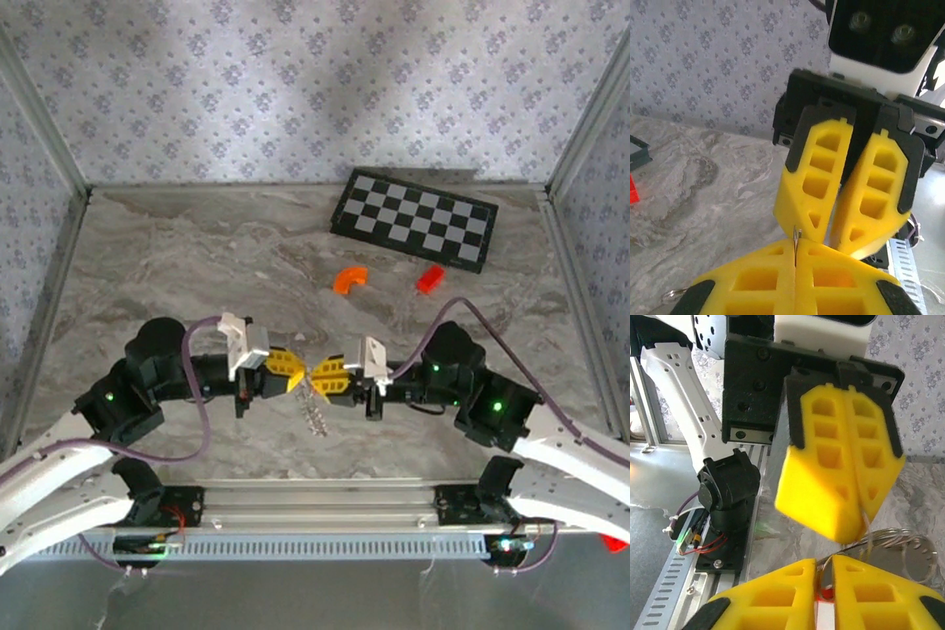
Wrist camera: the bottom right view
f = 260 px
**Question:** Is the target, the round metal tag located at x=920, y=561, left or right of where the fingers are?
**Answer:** That's right.

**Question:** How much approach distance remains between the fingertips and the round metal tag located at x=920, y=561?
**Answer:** Approx. 14 mm.

